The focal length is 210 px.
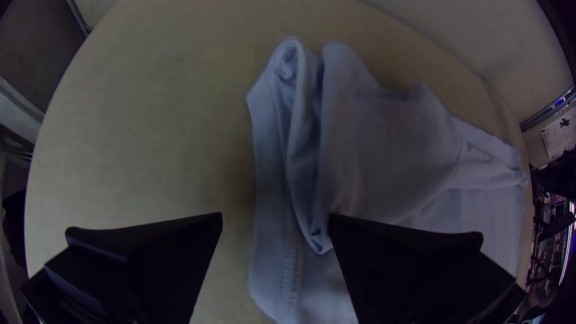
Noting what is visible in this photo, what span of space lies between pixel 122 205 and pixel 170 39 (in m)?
0.17

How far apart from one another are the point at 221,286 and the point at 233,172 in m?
0.08

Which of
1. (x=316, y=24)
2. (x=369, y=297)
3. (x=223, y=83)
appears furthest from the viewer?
(x=316, y=24)

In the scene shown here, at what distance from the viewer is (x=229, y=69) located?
0.16 m

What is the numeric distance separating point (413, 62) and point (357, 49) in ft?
0.34

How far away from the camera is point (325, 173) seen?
0.409ft

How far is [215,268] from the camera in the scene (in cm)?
12.1

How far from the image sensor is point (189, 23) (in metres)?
0.17

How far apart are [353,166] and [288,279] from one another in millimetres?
84

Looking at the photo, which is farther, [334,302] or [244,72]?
[244,72]

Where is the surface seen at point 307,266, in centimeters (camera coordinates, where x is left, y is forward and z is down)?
(-2.0, 11.9, 6.4)

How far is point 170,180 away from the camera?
0.13 meters

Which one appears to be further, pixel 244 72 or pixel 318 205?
pixel 244 72

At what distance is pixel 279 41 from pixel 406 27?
0.27m

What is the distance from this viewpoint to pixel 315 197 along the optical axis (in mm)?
124

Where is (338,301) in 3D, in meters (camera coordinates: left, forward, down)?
(-0.043, 0.113, 0.093)

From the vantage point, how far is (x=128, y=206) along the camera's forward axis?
0.397 feet

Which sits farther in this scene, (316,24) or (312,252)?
(316,24)

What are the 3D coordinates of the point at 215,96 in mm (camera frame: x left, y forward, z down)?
(47, 153, -54)

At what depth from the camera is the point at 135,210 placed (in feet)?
0.40

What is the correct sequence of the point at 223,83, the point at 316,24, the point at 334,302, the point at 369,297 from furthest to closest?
the point at 316,24, the point at 223,83, the point at 334,302, the point at 369,297

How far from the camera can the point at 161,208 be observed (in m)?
0.12

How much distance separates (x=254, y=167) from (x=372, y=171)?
83 mm
